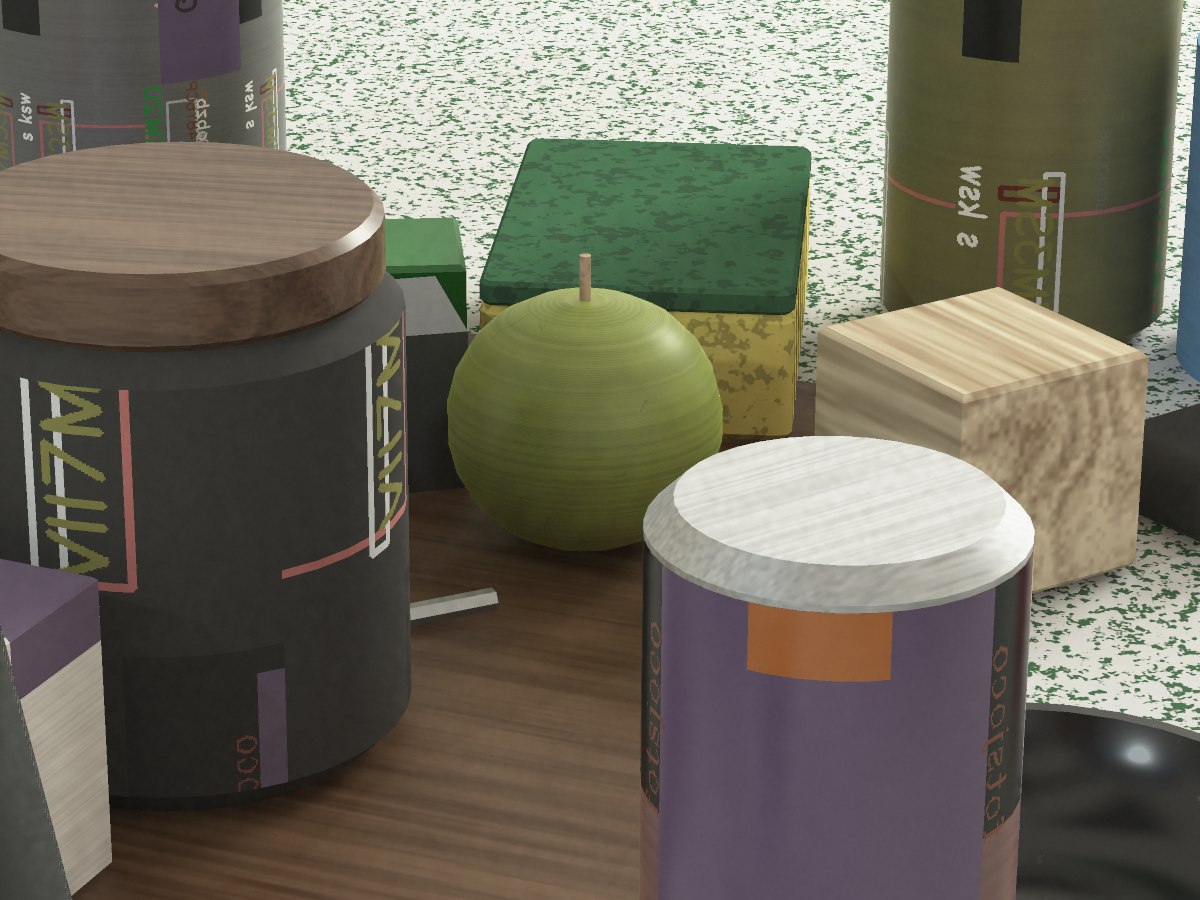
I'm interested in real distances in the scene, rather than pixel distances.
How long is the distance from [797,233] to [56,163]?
9.28 inches

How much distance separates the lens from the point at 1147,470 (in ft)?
2.70

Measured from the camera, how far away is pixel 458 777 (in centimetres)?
71.0

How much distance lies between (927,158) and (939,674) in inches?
17.42

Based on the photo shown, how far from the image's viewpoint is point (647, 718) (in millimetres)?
505

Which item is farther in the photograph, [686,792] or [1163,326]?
[1163,326]

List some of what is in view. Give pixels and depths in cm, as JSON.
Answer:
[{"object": "sponge", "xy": [674, 251], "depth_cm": 88.1}]

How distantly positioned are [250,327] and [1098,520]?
217 millimetres

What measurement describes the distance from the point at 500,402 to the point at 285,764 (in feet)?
0.39

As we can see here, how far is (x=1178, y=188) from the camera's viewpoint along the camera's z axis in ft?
3.46

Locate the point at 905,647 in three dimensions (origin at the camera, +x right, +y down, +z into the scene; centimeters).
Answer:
(4.0, 2.6, 48.0)

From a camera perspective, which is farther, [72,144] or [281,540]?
[72,144]

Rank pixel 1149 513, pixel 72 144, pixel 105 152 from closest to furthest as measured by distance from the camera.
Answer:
pixel 105 152
pixel 1149 513
pixel 72 144

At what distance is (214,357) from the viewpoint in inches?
26.07

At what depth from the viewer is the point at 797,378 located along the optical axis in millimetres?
903

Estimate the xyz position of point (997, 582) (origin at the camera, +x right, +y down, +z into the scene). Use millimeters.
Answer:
(52, 17, 485)

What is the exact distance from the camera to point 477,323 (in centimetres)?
94.9

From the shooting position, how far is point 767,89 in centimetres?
114.5
